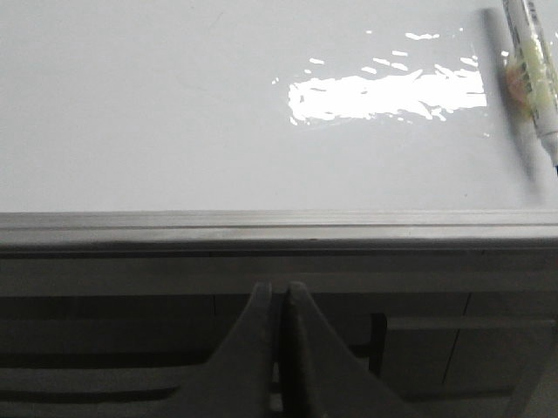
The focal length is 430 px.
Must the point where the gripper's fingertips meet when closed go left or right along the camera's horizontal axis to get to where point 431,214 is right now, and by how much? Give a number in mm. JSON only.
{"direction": "right", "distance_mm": 91}

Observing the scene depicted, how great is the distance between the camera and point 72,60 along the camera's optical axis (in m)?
0.281

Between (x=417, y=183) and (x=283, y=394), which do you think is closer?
(x=283, y=394)

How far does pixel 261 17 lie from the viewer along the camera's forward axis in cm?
28.6

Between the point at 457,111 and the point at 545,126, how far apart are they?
49mm

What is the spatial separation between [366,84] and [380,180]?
0.208ft

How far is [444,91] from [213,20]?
6.16 inches

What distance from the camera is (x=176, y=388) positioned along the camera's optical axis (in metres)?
0.387

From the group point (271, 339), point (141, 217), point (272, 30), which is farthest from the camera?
point (272, 30)

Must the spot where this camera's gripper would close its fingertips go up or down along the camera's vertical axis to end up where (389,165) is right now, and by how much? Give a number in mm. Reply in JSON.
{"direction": "up", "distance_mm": 49}

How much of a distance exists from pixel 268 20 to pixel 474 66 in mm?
136

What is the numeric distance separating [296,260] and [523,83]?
0.176m

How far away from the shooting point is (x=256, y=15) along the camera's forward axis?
286 mm

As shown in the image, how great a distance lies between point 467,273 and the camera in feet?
0.875

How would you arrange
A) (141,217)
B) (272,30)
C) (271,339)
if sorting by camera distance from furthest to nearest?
(272,30), (141,217), (271,339)

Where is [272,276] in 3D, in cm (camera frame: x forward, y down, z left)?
(26.5, 5.2, 0.4)

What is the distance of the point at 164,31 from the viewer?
28.5 cm

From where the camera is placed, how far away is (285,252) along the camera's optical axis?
25.1cm

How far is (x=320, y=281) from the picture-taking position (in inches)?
10.68

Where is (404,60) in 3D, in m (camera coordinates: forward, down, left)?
(0.278, -0.085, -0.081)

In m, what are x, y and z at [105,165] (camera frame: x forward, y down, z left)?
(0.266, -0.016, 0.107)

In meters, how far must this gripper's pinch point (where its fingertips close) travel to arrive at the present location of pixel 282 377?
0.017

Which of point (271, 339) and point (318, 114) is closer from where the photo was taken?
point (271, 339)

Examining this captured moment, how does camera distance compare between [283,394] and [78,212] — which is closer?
[283,394]

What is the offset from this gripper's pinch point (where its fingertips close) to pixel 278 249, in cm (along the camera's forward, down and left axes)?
(13.4, 0.1, 0.0)

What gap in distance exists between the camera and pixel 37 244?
0.817 ft

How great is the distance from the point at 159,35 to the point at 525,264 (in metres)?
0.271
